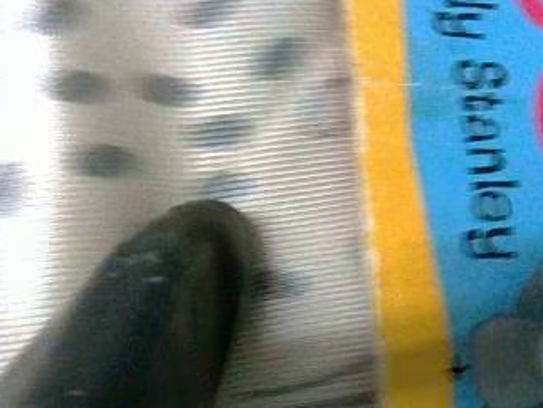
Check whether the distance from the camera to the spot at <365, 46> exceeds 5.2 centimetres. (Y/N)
Y.
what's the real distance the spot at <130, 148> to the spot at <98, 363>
4.5 centimetres.
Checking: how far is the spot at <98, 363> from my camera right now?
6.6 centimetres.
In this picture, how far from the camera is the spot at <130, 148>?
10.5 centimetres.
